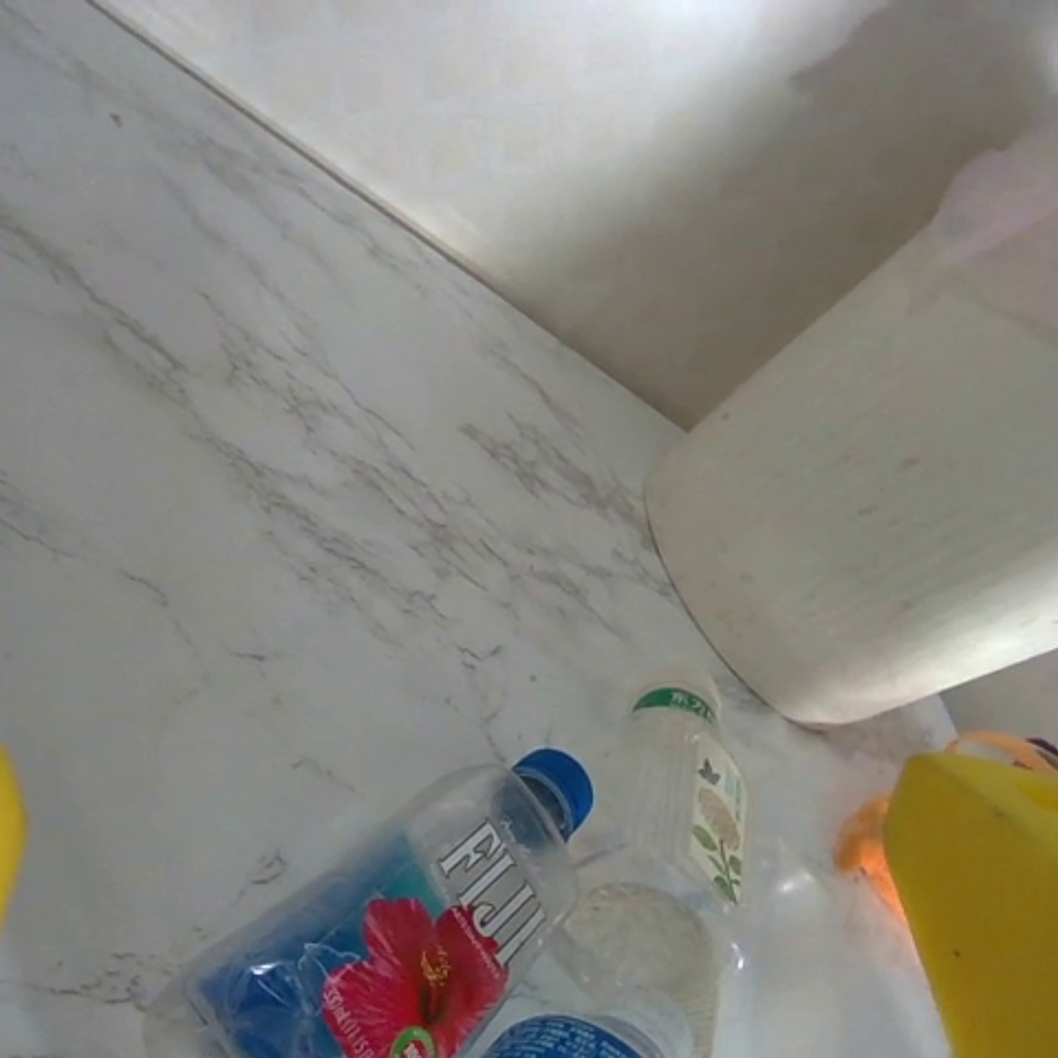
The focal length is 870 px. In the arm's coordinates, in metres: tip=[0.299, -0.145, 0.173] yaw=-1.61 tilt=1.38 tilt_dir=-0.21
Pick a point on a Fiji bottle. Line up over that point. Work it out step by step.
Fiji bottle: pixel (404, 937)
Where the gripper would land: left of the picture
Gap right in the picture ≈ 0.075 m
Gap up in the picture ≈ 0.033 m
Picture right, in the arm's axes = (cos(yaw), sin(yaw)) = (cos(-1.61), sin(-1.61)) = (-0.039, -0.999)
Picture up, in the arm's axes = (-sin(yaw), cos(yaw)) = (0.999, -0.039)
Move = gap right · picture right + gap up · picture up = 0.075 · (-0.039, -0.999) + 0.033 · (0.999, -0.039) = (0.030, -0.076) m
New position = tip + move = (0.299, -0.145) + (0.030, -0.076) = (0.329, -0.221) m
Distance to move = √(0.030² + (-0.076)²) = 0.082 m
Lined up already (within 0.02 m)? 0.082 ≥ 0.02, so no
